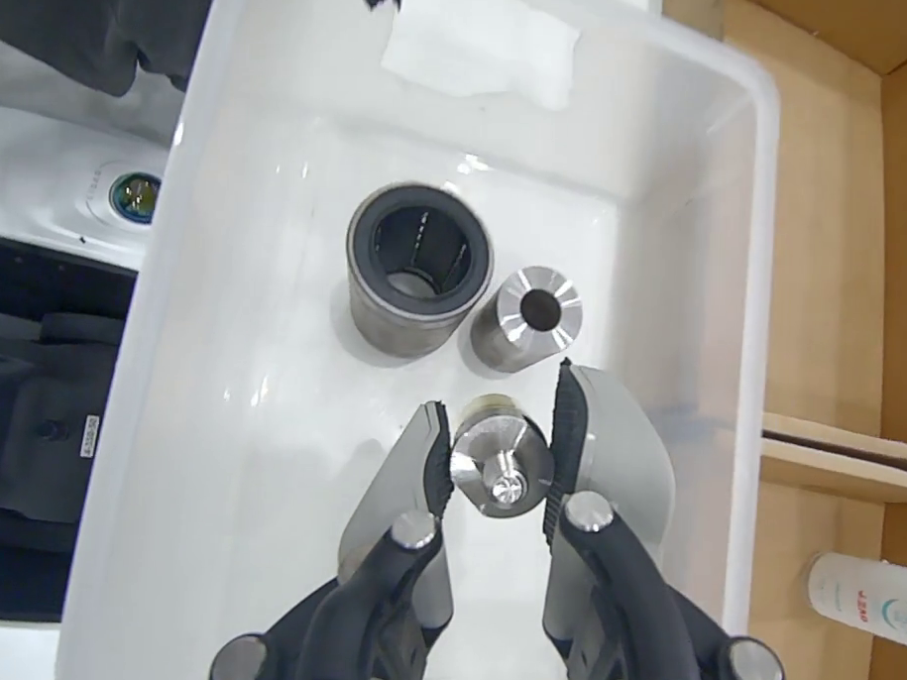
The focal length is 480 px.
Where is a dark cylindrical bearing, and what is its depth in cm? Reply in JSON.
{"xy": [418, 251], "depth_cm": 20.5}
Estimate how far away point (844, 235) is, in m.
0.325
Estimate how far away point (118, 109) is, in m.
0.403
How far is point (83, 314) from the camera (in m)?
0.467
